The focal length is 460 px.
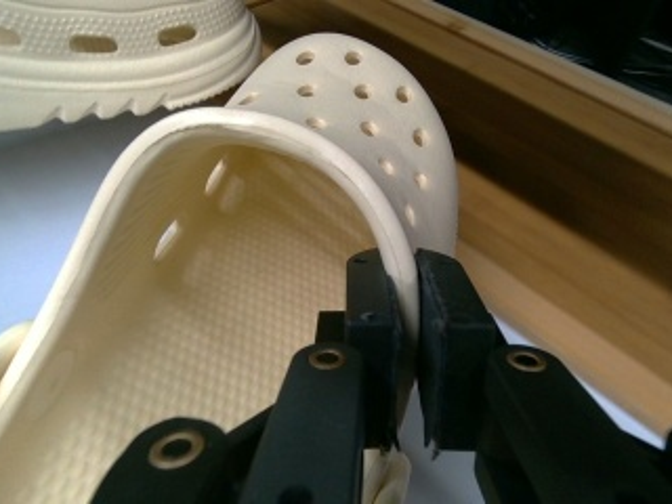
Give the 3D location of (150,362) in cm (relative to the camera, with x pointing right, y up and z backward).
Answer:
(-6.8, -4.0, -16.9)

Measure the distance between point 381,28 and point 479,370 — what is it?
0.38m

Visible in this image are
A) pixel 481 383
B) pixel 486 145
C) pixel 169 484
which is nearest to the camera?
pixel 169 484

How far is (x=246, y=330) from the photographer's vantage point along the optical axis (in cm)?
18.5

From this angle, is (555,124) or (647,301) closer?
(647,301)

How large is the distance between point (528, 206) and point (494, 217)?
0.94 inches

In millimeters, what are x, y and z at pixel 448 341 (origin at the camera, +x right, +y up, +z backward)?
(18, -15, -74)

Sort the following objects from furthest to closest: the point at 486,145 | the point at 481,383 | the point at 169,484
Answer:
the point at 486,145 → the point at 481,383 → the point at 169,484

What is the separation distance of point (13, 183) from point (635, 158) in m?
0.38

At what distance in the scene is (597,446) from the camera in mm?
52

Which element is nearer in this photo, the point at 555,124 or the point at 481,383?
the point at 481,383

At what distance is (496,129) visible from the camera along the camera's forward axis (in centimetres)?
30.5

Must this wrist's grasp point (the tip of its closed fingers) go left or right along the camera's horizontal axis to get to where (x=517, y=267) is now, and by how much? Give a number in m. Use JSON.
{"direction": "right", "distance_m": 0.081}

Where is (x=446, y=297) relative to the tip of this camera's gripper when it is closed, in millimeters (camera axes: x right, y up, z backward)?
(7, -2, 29)

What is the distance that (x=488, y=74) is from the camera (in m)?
0.35

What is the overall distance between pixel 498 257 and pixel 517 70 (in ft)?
0.64

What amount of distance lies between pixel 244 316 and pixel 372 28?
0.30 meters

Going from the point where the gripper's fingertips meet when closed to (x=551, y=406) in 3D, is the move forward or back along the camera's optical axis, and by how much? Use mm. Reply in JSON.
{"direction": "back", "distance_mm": 53}

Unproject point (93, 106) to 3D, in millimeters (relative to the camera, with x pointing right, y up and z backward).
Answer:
(-120, 73, -231)

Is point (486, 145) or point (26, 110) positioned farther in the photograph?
point (486, 145)

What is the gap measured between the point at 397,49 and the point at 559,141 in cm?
15.0

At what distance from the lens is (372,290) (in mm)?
89

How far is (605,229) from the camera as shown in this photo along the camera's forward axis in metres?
0.25

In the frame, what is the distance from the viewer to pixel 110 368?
16.2 cm

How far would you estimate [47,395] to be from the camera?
0.13 meters

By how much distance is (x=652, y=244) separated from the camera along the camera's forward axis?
245 mm

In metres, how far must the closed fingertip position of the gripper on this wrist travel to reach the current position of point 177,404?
0.10
